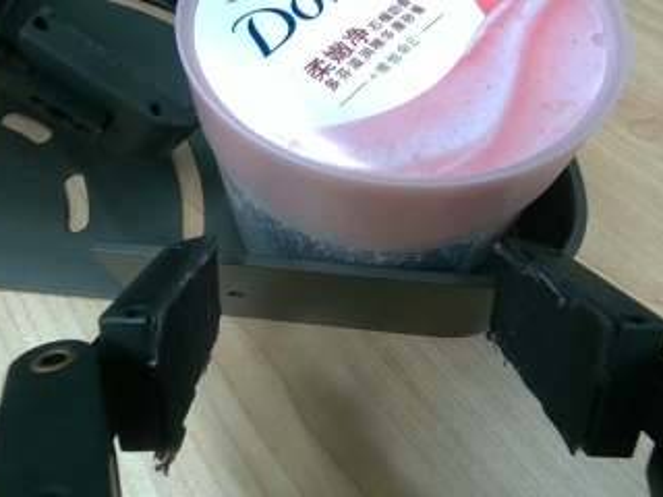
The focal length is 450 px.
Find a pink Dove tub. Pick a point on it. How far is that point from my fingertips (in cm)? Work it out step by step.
Where the fingertips would meet: pixel (347, 282), depth ≈ 11.2 cm
Pink Dove tub: pixel (398, 112), depth ≈ 8.5 cm
Forward = object depth − fingertip depth = 8.5 − 11.2 = -2.7 cm
Right of the fingertips ≈ 0.8 cm
Down from the fingertips ≈ -3.4 cm
Distance = √(forward² + right² + down²) = √((-2.7)² + 0.8² + (-3.4)²) = 4.4 cm
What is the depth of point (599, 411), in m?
0.062
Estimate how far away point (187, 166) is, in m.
0.166
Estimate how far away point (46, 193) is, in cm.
16.1
